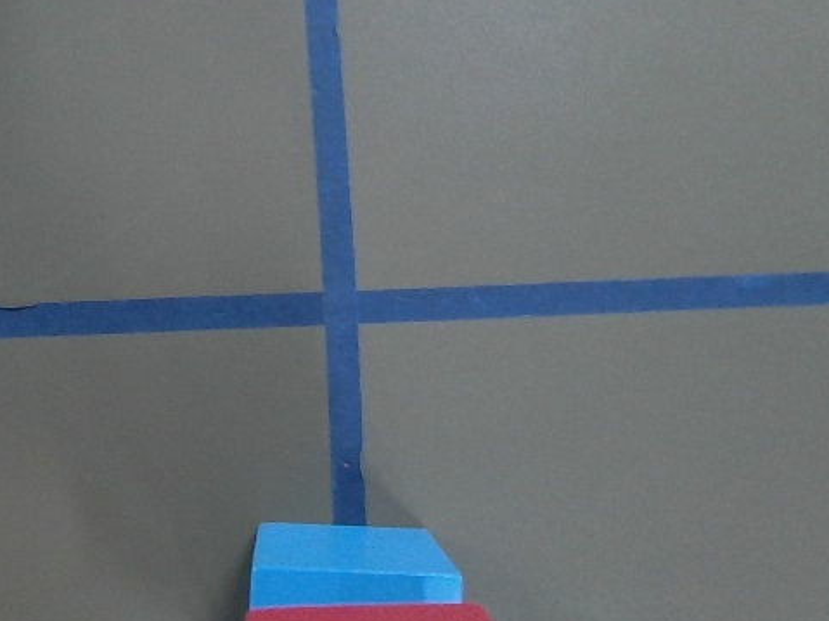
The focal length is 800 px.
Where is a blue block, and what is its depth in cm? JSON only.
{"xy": [307, 564], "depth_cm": 19.5}
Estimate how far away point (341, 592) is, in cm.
19.1
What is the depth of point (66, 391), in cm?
23.9
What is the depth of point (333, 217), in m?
0.243
